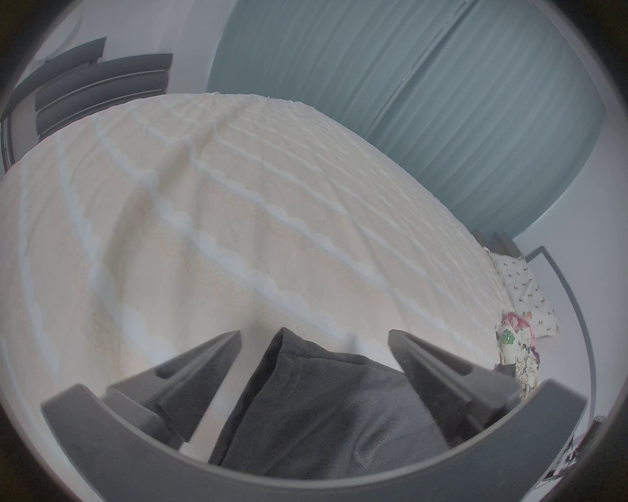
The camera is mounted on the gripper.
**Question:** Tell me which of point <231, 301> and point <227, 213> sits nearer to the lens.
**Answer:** Point <231, 301>.

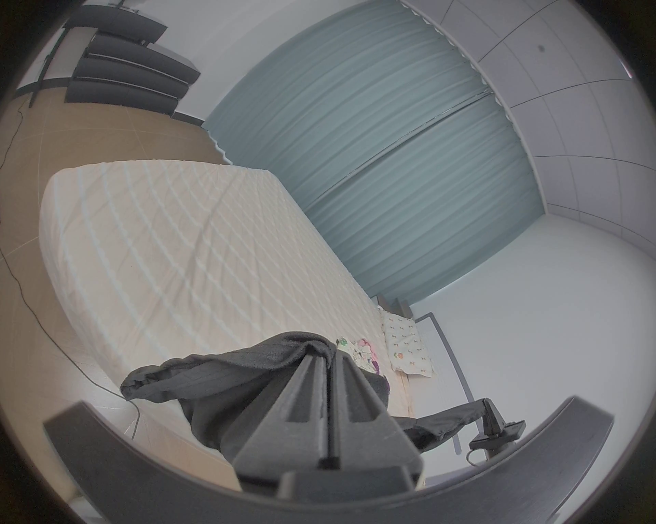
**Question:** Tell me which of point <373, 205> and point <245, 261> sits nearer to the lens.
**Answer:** Point <245, 261>.

